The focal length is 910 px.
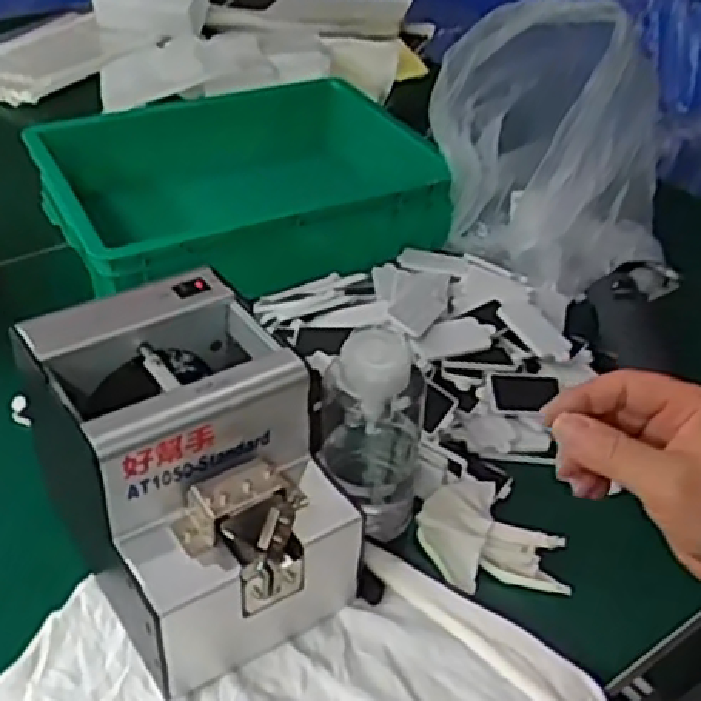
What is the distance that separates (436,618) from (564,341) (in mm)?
264

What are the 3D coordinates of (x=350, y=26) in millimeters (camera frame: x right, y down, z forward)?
(0, -444, 1247)

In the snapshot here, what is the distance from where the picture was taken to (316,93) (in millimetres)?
948

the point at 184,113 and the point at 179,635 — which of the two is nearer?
the point at 179,635

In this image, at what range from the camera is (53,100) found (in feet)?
3.35

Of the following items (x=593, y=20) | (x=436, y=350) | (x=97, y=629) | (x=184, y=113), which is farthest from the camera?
(x=184, y=113)

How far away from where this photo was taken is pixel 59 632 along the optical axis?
1.690ft

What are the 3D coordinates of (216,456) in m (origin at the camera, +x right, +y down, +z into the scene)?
(-0.071, 0.056, 0.480)

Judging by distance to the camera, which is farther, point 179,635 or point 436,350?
point 436,350

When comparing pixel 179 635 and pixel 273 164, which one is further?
pixel 273 164

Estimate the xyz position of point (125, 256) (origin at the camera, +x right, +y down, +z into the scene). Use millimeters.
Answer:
(-169, -71, 684)

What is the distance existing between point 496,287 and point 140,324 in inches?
13.21

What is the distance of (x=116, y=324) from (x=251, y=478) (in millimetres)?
124

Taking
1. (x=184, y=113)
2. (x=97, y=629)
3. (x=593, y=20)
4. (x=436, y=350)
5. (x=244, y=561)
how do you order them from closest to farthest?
(x=244, y=561)
(x=97, y=629)
(x=436, y=350)
(x=593, y=20)
(x=184, y=113)

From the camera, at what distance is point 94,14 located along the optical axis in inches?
46.20

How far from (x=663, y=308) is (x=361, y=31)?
0.66 m

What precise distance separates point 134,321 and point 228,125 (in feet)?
1.49

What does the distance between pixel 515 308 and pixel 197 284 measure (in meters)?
0.29

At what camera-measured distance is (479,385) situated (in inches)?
25.73

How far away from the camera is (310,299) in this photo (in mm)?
709

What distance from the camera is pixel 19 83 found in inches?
40.34

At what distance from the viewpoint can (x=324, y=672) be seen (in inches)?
19.59

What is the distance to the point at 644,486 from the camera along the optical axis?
0.42 metres
